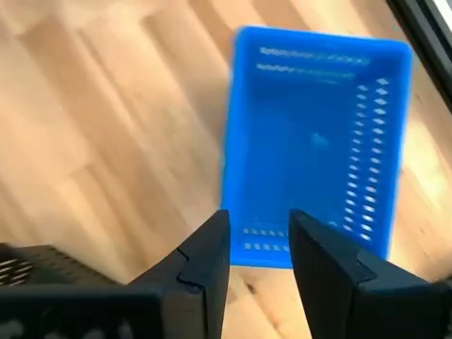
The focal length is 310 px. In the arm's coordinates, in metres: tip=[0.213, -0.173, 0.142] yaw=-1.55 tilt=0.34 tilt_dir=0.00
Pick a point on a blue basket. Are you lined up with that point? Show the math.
Blue basket: at (313, 141)
Going straight down, the gripper lands at: (242, 188)
Gap right in the picture ≈ 0.061 m
Gap up in the picture ≈ 0.041 m
Picture right, in the arm's axes = (cos(yaw), sin(yaw)) = (cos(-1.55), sin(-1.55)) = (0.021, -1.000)
Picture up, in the arm's axes = (-sin(yaw), cos(yaw)) = (1.000, 0.021)
Move = gap right * picture right + gap up * picture up = 0.061 * (0.021, -1.000) + 0.041 * (1.000, 0.021) = (0.042, -0.060) m
New position = tip + move = (0.213, -0.173) + (0.042, -0.060) = (0.255, -0.233) m
Length of the move = sqrt(0.042^2 + (-0.060)^2) = 0.073 m
Lined up (within 0.02 m)? 0.073 >= 0.02, so no
